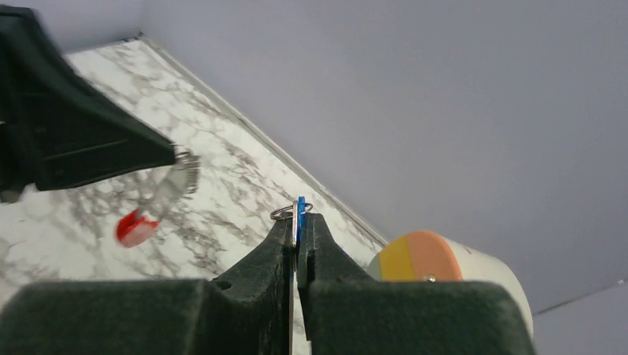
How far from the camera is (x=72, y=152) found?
0.703ft

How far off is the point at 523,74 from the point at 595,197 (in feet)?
0.888

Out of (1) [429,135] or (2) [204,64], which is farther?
(2) [204,64]

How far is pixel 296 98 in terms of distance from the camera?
78.2 centimetres

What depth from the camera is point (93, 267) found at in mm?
488

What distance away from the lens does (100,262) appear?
19.56 inches

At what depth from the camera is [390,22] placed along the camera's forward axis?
61.8 centimetres

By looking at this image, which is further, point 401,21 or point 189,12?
point 189,12

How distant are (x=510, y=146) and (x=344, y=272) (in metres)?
0.664

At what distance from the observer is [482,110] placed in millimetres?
624

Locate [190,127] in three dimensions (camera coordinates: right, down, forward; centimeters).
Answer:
(-26.8, -10.9, 74.3)

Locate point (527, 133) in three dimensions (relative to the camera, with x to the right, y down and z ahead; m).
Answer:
(0.388, -0.079, 0.611)

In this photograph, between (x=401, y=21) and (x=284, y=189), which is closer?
(x=401, y=21)

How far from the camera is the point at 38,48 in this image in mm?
196

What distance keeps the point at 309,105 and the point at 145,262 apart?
18.14 inches

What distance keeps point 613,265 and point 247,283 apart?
853mm

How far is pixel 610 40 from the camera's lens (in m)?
0.499

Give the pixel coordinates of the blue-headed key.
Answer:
[300,210]
